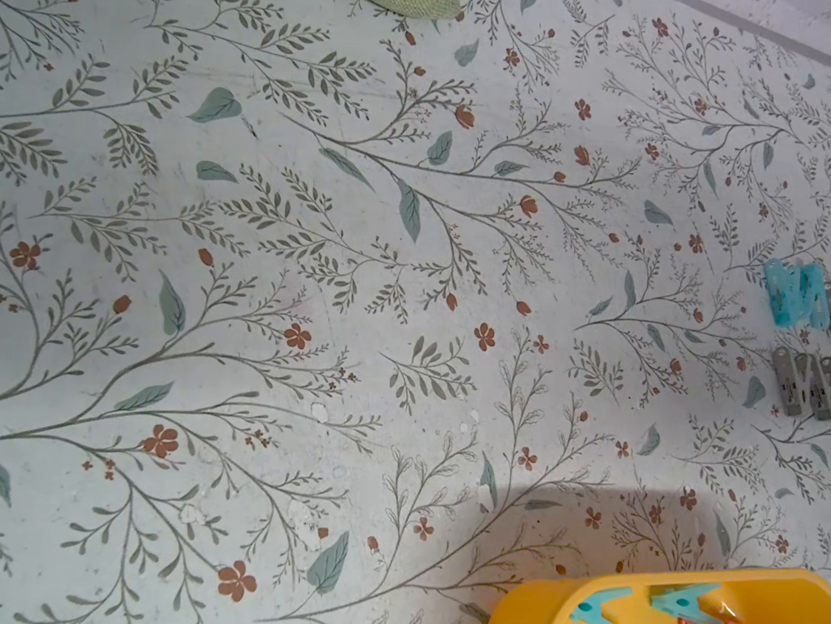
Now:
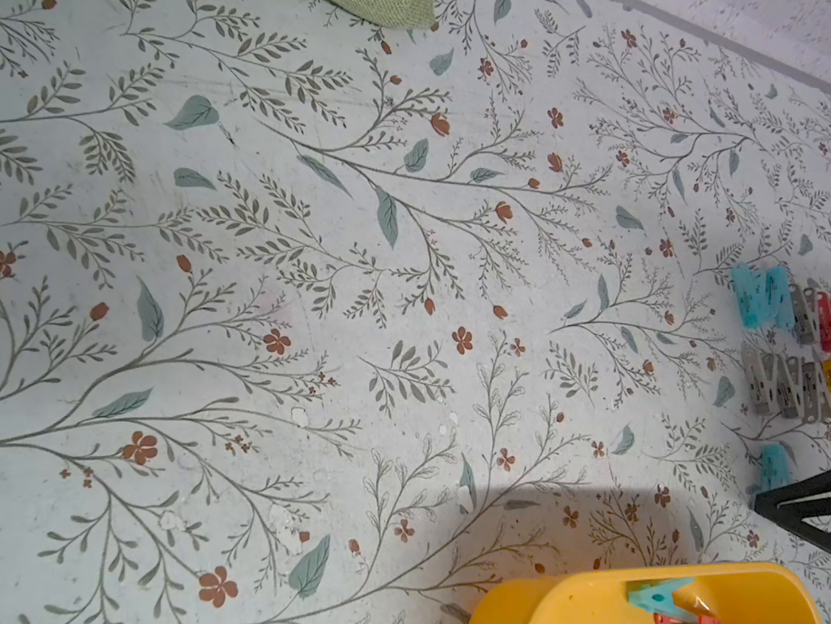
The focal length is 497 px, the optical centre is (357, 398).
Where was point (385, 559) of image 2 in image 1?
[404, 557]
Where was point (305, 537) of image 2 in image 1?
[324, 533]
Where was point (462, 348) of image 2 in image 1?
[484, 345]
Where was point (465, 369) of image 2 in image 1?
[487, 366]
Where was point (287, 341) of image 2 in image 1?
[308, 336]
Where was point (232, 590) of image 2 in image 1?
[250, 584]
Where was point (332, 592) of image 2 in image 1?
[350, 589]
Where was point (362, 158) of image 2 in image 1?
[384, 151]
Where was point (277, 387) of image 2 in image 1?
[297, 381]
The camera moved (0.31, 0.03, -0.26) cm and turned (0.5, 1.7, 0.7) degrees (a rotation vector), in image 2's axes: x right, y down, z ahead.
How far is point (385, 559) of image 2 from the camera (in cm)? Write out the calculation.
Match in image 1: (404, 557)
Lens distortion: small, but non-square pixels can throw off triangulation
Depth by eye ≈ 29.4 cm
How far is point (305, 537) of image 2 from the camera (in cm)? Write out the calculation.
Match in image 1: (324, 533)
Lens distortion: small, but non-square pixels can throw off triangulation
Depth by eye ≈ 27.9 cm
